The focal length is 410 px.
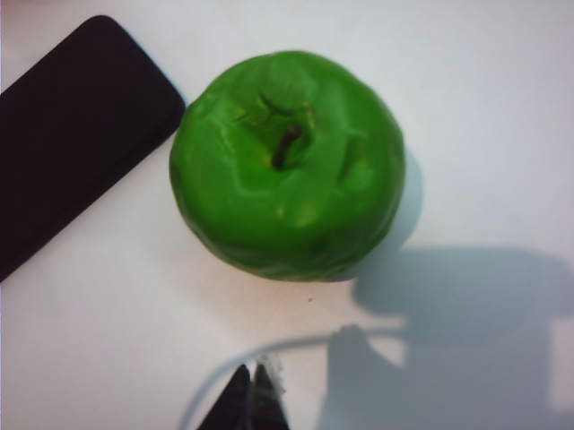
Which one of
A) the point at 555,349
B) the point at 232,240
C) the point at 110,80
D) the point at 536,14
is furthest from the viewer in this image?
the point at 110,80

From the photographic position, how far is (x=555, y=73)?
6.98 inches

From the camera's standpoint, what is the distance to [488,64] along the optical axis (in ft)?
0.601

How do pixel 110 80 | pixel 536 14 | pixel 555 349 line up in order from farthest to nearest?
pixel 110 80, pixel 536 14, pixel 555 349

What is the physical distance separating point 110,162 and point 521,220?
18.7cm

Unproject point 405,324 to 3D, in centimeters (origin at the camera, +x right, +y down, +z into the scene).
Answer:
(4.6, 4.5, 16.7)

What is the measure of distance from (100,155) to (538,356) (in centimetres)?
21.0

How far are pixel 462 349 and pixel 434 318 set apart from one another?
15 mm

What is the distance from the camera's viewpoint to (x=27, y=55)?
231 millimetres

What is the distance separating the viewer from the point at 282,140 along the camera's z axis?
4.87 inches

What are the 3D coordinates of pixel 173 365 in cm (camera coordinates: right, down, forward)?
(-5.2, 6.7, 18.1)

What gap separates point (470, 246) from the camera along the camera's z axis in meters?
0.169

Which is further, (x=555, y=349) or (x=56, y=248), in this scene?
(x=56, y=248)

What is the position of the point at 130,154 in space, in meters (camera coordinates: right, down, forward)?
(-0.078, -0.029, 0.198)

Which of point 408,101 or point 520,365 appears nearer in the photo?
point 520,365

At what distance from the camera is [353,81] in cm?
12.7

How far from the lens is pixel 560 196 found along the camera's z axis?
167 mm

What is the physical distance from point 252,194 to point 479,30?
0.142 m

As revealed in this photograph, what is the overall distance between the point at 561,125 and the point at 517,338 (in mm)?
90

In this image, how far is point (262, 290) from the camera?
180 mm

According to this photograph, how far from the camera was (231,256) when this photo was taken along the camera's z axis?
0.129 meters

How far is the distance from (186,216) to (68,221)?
101 millimetres
